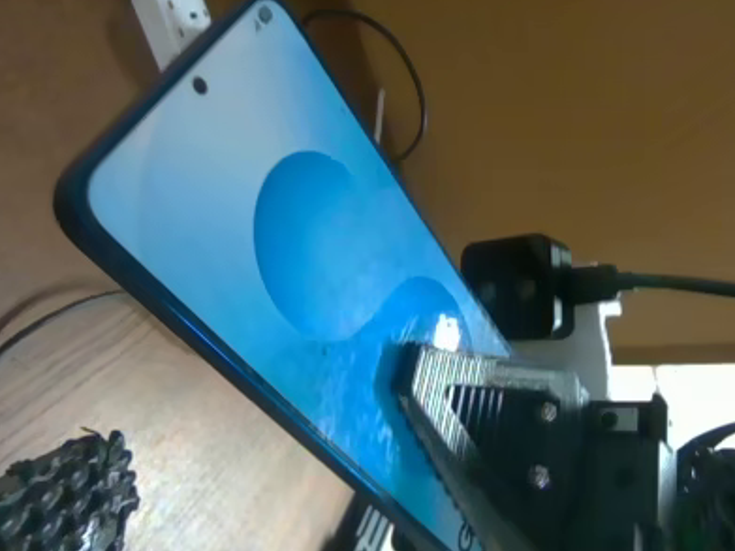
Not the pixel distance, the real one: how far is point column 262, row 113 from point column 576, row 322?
About 16.6 cm.
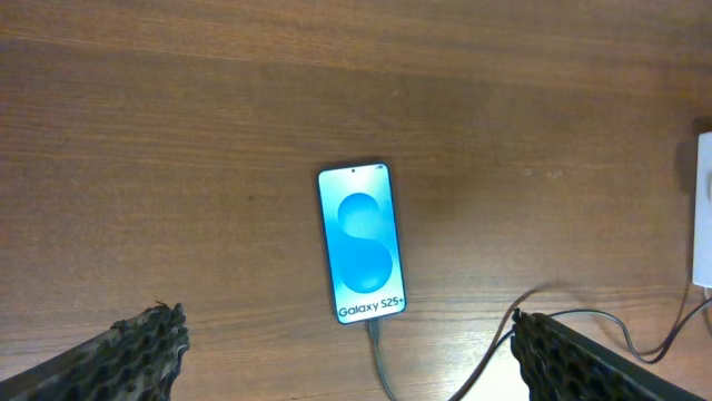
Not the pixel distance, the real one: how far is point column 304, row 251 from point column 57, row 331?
About 22.6 cm.
